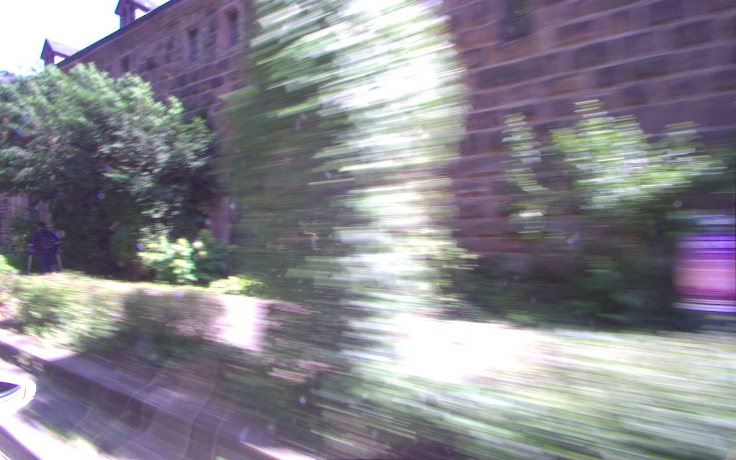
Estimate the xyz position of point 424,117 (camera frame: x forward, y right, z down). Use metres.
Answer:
(2.05, 0.31, -0.63)

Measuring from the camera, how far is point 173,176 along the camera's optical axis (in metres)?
10.9

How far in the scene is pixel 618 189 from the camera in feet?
16.4

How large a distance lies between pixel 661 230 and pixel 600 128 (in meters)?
1.58

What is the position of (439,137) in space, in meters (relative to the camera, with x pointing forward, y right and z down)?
(2.22, 0.42, -0.57)

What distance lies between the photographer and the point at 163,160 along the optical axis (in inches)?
400

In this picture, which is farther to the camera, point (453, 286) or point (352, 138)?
point (453, 286)

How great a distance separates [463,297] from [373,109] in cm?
511

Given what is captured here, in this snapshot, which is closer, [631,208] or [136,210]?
[631,208]

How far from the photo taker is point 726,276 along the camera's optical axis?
4135mm

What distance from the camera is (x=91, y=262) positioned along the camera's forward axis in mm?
13263

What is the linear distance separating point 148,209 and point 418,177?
32.9 ft

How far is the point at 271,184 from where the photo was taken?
2271mm

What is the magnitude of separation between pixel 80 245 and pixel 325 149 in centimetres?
1356

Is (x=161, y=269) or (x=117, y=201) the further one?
(x=117, y=201)

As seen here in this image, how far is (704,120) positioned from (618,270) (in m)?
2.93

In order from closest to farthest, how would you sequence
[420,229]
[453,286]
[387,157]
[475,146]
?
[387,157], [420,229], [453,286], [475,146]

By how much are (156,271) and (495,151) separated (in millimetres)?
9995

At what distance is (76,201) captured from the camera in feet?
39.9

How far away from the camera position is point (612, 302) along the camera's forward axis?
5307 millimetres

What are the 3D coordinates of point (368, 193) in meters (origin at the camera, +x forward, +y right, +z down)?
(1.87, 0.00, -0.21)

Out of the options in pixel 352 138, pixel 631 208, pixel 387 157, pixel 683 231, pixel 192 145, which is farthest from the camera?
pixel 192 145

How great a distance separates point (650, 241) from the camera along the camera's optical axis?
5.14 m
